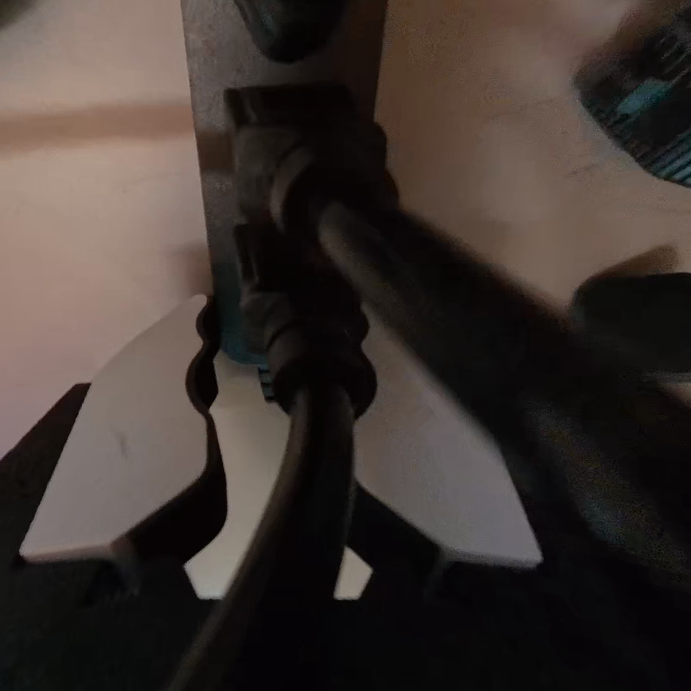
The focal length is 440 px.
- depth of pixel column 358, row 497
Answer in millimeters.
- 71 millimeters
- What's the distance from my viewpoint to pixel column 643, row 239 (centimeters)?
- 16.5 centimeters
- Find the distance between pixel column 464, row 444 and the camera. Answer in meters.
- 0.083 meters
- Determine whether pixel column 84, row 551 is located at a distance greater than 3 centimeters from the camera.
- yes
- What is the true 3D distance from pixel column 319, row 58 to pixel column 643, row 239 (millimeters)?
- 132 millimeters
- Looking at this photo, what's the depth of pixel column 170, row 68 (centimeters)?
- 10.3 centimeters
